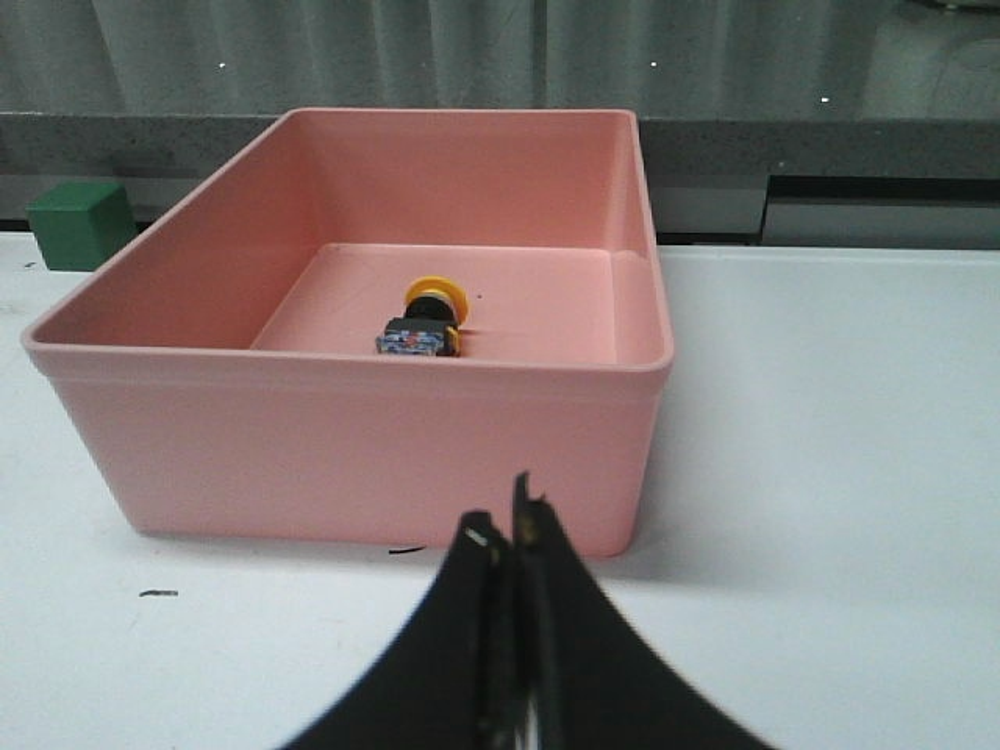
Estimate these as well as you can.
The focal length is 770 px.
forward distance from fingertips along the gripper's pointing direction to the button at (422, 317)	31.6 centimetres.
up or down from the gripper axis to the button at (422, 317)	Down.
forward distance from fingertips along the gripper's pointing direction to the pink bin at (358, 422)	15.7 centimetres.
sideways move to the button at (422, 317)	Left 4.6 centimetres.
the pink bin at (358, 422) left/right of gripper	Left.
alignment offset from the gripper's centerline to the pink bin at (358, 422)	Left 5.4 centimetres; down 5.1 centimetres.
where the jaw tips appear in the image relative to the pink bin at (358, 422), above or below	Below.
